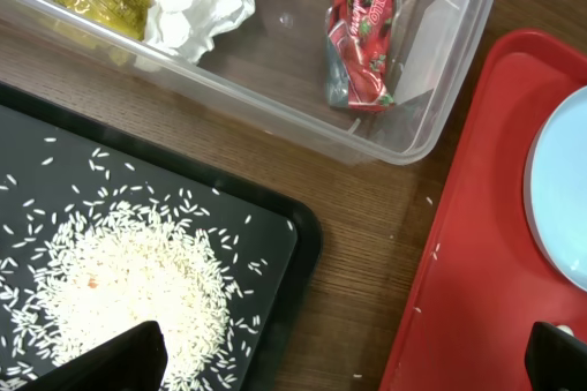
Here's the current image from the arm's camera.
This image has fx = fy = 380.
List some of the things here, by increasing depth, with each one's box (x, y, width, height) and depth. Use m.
1. crumpled white wrapper: [136, 0, 119, 70]; 0.213 m
2. red snack wrapper: [326, 0, 68, 112]; 0.247 m

